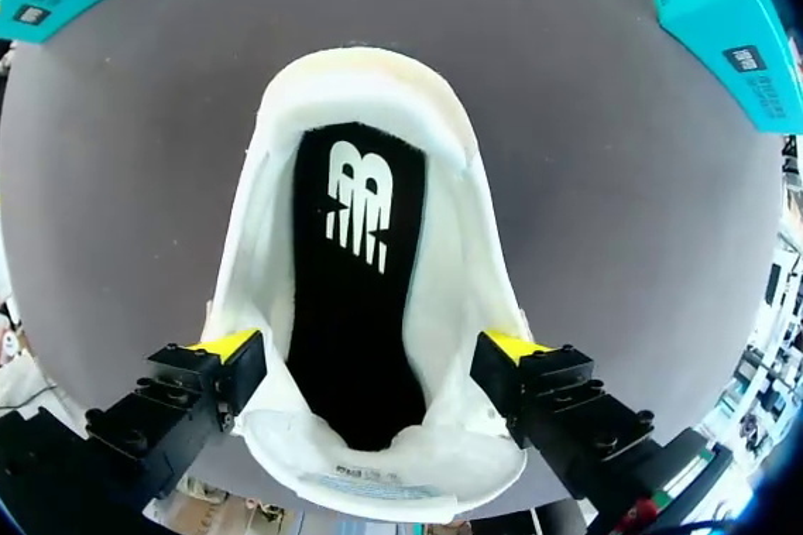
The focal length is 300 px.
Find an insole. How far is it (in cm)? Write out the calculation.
Position in the image: (359, 225)
Endpoints: (297, 286), (408, 286)
Apparent size = 408 - 297 = 111 px
True size ≈ 5.6 cm
Depth = focal length · true size / apparent size = 300 · 5.6 / 111 = 15.1 cm
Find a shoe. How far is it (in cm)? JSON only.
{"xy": [361, 263], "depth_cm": 14.3}
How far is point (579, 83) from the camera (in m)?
0.150
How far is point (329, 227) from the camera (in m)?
0.141
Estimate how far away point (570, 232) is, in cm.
17.0
